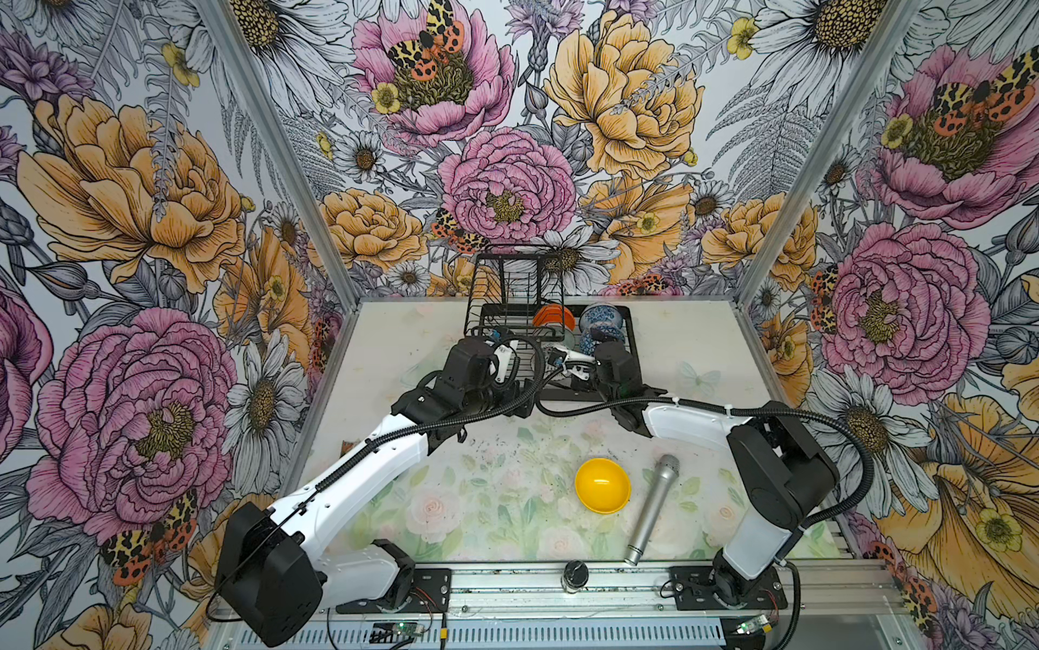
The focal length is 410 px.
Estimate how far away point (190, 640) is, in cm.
68.4
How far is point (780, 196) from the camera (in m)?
1.03
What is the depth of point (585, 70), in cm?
82.1
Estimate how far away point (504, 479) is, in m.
0.89
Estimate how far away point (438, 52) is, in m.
0.79
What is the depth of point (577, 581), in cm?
68.0
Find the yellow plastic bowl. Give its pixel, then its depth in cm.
(602, 486), 86.5 cm
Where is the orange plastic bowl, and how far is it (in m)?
(566, 316), 1.088 m
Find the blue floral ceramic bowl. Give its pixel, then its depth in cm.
(599, 312), 113.1 cm
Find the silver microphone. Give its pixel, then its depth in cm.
(668, 467), 86.5 cm
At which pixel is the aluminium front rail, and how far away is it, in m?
(538, 608), 0.746 m
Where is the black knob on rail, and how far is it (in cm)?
(576, 573), 68.5 cm
